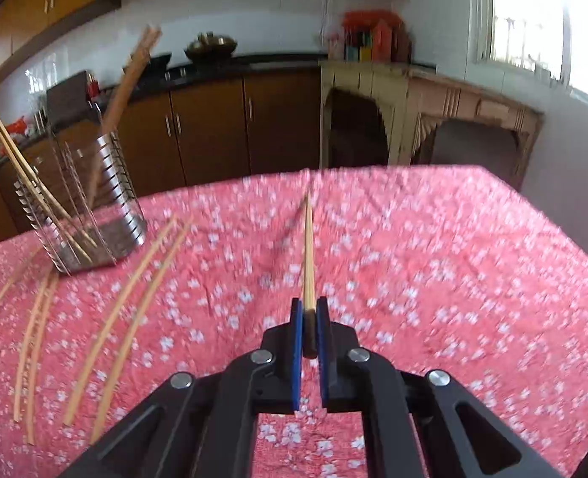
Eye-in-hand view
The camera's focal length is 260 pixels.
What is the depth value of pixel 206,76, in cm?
It's roughly 102.8 centimeters from the lens.
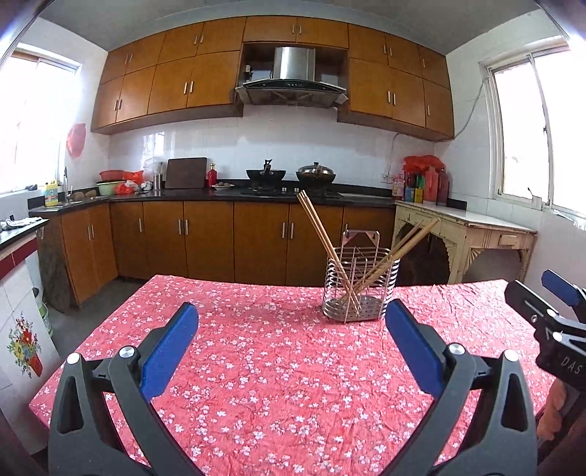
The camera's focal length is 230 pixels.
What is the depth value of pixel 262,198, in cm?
It's roughly 146.7 centimeters from the lens.
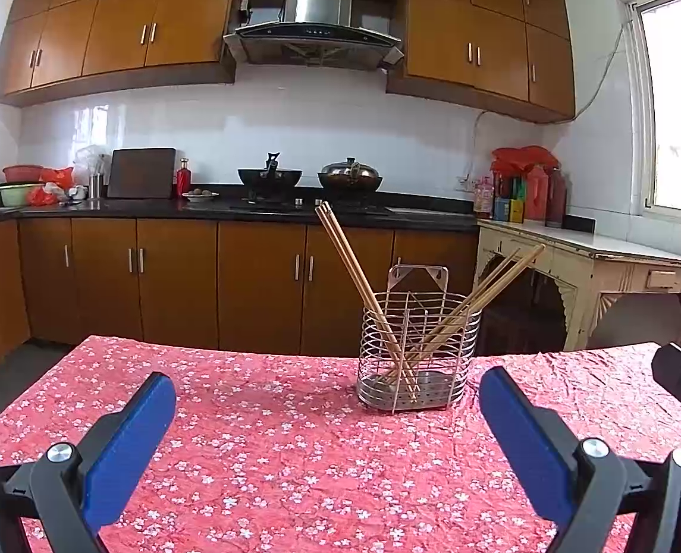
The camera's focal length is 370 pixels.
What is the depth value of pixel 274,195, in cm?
It's roughly 168.2 centimeters from the lens.
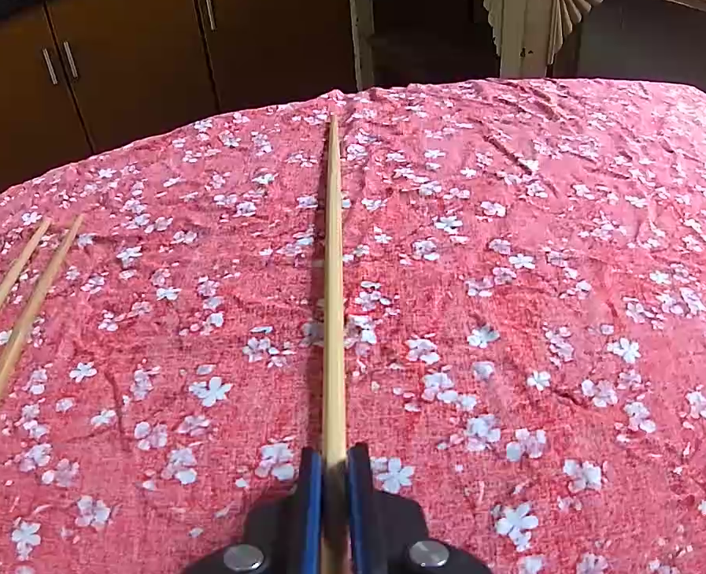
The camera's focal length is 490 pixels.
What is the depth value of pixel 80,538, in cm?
It's roughly 10.7 centimeters from the lens.
